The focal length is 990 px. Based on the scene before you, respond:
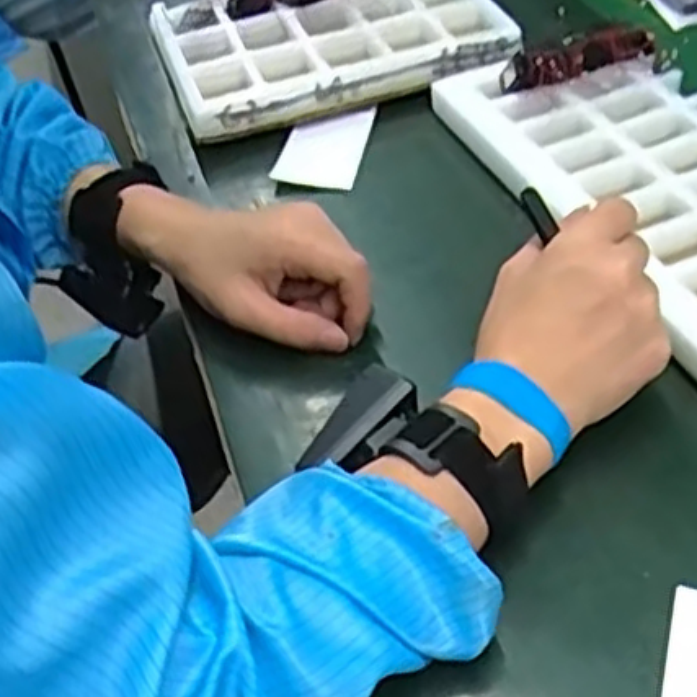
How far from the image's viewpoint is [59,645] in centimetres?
31.2

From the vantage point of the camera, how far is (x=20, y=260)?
0.555 m

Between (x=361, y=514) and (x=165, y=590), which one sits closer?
(x=165, y=590)

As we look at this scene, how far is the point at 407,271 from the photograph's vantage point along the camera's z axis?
0.628m

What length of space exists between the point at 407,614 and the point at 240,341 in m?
0.229

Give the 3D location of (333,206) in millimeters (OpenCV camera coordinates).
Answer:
(-9, -94, 662)

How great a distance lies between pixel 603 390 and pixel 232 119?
365 mm

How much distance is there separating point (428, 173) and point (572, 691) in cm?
38.1

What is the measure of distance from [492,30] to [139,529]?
529 mm

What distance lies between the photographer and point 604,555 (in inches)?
17.48

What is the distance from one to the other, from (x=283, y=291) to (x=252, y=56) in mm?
268

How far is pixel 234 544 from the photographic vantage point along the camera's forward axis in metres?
0.393

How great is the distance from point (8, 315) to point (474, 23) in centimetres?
56.4

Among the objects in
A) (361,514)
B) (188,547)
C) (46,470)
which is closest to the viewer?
(46,470)

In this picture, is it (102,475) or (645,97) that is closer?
(102,475)

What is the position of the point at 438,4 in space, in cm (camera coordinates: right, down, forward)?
(7.3, -27.7, 80.2)

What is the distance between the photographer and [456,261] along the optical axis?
620mm

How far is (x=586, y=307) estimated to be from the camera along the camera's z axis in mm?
457

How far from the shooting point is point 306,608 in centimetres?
36.6

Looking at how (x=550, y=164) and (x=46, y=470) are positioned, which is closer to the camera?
(x=46, y=470)

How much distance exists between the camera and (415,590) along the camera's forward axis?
38.7cm

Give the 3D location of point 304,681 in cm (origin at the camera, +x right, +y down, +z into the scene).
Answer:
(-1.6, 11.8, 34.7)

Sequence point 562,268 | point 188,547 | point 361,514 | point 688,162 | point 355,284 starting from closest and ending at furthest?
point 188,547
point 361,514
point 562,268
point 355,284
point 688,162
